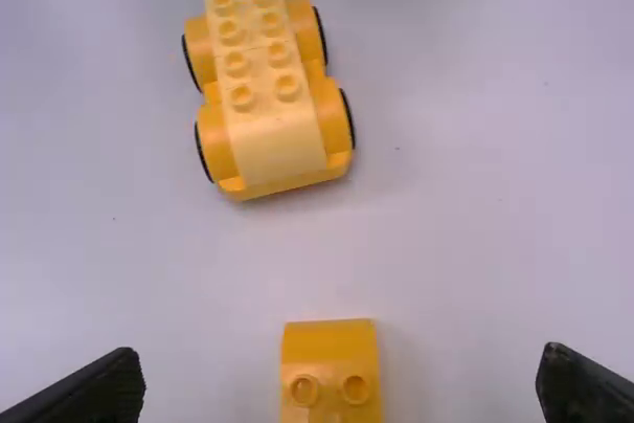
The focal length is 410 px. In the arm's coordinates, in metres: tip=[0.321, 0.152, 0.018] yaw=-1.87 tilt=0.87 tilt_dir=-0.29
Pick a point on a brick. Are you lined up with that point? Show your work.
Brick: pixel (332, 396)
Going straight down, the gripper lands at: (340, 375)
Gap right in the image ≈ -0.004 m
Gap up in the image ≈ -0.005 m
Image right, in the arm's axes = (cos(yaw), sin(yaw)) = (cos(-1.87), sin(-1.87)) = (-0.295, -0.956)
Image up, in the arm's axes = (-sin(yaw), cos(yaw)) = (0.956, -0.295)
Move = gap right × image right + gap up × image up = -0.004 × (-0.295, -0.956) + (-0.005) × (0.956, -0.295) = (-0.004, 0.005) m
Goal = tip + move = (0.321, 0.152) + (-0.004, 0.005) = (0.317, 0.157) m
Length of the move = √((-0.004)² + 0.005²) = 0.006 m
Lined up (within 0.02 m)? 0.006 < 0.02, so yes
